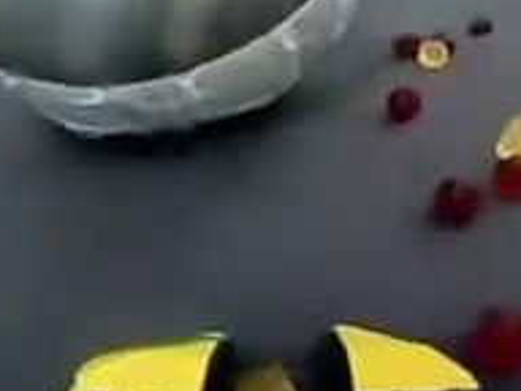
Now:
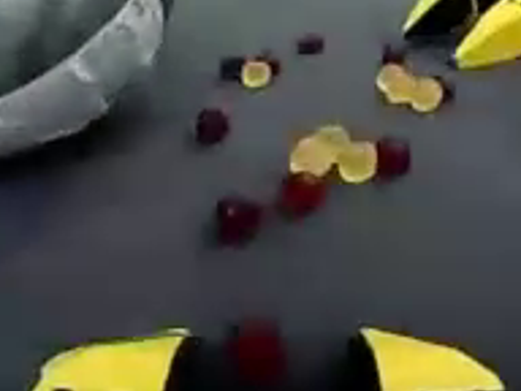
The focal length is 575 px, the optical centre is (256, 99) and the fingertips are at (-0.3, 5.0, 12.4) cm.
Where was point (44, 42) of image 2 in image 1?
[236, 8]
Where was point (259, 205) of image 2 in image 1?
[476, 188]
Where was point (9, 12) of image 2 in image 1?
out of view
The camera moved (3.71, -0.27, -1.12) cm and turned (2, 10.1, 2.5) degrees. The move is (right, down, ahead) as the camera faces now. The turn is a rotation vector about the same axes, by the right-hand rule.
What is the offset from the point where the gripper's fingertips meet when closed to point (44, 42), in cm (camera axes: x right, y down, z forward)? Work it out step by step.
Same point in image 1: (236, 8)
Lens distortion: too large to triangulate
Estimated depth: about 18.5 cm
Right of the camera: about -7.2 cm
Down from the camera: about -1.9 cm
Offset = (right, down, depth) - fingertips = (-7.2, -1.9, 18.5) - (-0.3, 5.0, 12.4) = (-6.9, -6.9, 6.1) cm
If I closed now, would that point be between the fingertips? no
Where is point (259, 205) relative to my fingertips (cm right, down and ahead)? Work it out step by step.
Same point in image 1: (476, 188)
Lens distortion: too large to triangulate
Estimated depth: about 17.8 cm
Right of the camera = (x - centre x) * depth / focal length = (259 - 256) * 17.8 / 575 = 0.1 cm
Down from the camera = (y - centre y) * depth / focal length = (205 - 99) * 17.8 / 575 = 3.3 cm
Offset = (right, down, depth) - fingertips = (0.1, 3.3, 17.8) - (-0.3, 5.0, 12.4) = (0.4, -1.7, 5.4) cm
If I closed now, would that point be between the fingertips? no
